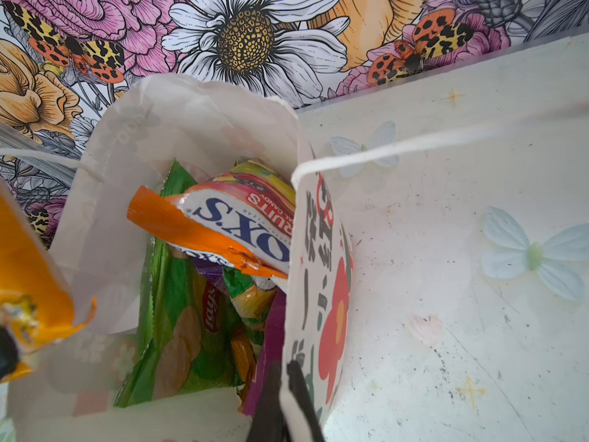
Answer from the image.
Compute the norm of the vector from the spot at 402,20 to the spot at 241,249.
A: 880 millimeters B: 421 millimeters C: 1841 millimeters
B
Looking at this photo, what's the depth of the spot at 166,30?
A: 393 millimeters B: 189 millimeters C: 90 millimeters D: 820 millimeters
A
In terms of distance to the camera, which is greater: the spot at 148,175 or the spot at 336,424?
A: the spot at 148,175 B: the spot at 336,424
B
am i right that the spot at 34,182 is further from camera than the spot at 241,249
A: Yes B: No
A
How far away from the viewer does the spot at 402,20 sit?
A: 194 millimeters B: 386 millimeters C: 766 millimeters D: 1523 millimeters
B
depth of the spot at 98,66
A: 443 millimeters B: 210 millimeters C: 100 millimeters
A
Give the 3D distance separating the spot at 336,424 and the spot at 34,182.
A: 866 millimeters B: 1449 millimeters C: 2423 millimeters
A
